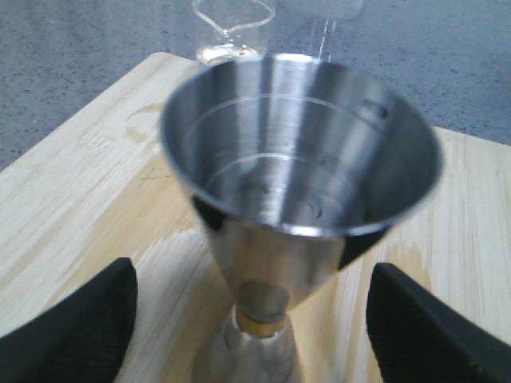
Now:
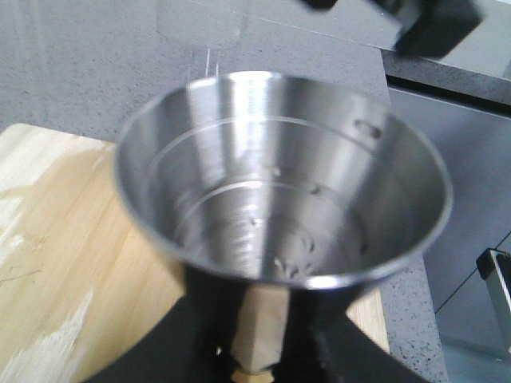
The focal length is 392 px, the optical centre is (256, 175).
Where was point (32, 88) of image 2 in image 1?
[170, 28]
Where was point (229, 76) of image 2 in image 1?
moved
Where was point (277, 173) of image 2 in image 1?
moved
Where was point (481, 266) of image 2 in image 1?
out of view
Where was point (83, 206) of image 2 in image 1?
hidden
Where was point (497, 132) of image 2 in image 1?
out of view
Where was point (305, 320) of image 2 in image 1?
on the gripper
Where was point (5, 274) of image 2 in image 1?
[147, 173]
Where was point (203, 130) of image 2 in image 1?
moved
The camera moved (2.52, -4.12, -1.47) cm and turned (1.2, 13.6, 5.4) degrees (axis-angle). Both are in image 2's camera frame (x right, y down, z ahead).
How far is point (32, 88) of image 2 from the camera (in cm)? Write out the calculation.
Match in image 1: (170, 28)
Lens distortion: small
Without the rotation = (170, 28) rotated by (-1.2, -13.6, -5.4) degrees = (51, 39)
Disparity in y = 39 - 88 = -49 px
Pixels from centre = 39 - 175 = -136 px
Depth = (focal length * move down - pixels from centre * move ahead) / disparity = (392 * (-4.12) - (-136) * (-1.47)) / (-49) = (-1615.04 - 199.92) / (-49) = -1814.96 / (-49) = 37.0 cm
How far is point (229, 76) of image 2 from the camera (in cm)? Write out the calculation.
Match in image 1: it moved, so can't triangulate
Depth ~ 9.4 cm
